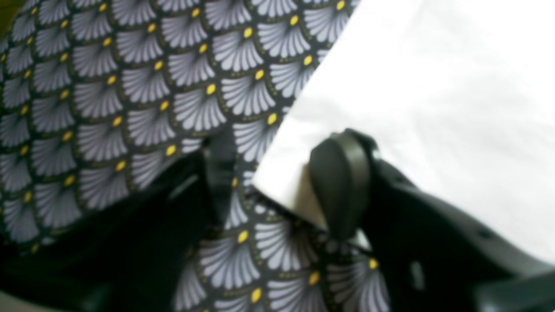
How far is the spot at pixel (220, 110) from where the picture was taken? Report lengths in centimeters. About 13.1cm
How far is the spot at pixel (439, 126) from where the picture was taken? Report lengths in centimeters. About 12.2cm
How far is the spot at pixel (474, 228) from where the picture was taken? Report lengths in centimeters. About 5.6cm
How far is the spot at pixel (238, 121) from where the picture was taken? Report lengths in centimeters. About 13.0cm
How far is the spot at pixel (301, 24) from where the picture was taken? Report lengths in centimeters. About 13.8cm
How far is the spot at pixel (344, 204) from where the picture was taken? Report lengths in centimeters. About 8.6cm
